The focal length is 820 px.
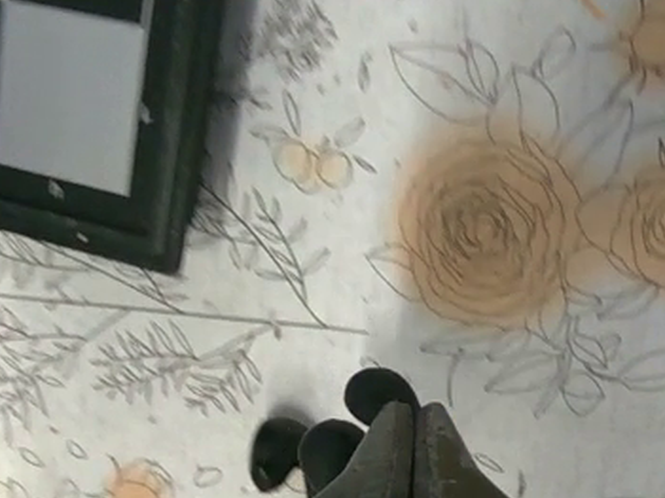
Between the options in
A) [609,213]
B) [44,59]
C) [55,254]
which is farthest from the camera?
[55,254]

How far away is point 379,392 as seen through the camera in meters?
0.193

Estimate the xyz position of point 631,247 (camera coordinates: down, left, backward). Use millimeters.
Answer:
(0, -64, -169)

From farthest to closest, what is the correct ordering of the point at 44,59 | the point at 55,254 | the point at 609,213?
1. the point at 55,254
2. the point at 44,59
3. the point at 609,213

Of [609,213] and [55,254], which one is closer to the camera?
[609,213]

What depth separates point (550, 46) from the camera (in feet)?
0.562

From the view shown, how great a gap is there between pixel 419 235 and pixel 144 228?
6.0cm

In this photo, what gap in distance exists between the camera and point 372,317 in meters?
0.192

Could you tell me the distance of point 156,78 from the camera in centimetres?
18.2

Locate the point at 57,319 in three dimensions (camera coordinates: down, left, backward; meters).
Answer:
(0.019, 0.072, -0.223)

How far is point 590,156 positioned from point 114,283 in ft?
0.400

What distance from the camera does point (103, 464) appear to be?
0.224 metres

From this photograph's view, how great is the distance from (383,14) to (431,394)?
0.282 ft

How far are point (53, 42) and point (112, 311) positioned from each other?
0.220 feet

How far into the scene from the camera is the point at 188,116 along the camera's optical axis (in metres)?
0.177

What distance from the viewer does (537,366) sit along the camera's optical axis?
17.9 centimetres

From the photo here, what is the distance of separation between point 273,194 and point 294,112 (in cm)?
1.9

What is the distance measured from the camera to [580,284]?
17.4 cm

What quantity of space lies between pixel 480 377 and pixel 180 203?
76mm

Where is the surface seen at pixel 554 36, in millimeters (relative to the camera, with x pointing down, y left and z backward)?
(-44, -46, -171)

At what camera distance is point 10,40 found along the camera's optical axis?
193 millimetres

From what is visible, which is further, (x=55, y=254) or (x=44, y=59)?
(x=55, y=254)

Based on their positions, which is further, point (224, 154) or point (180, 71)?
point (224, 154)
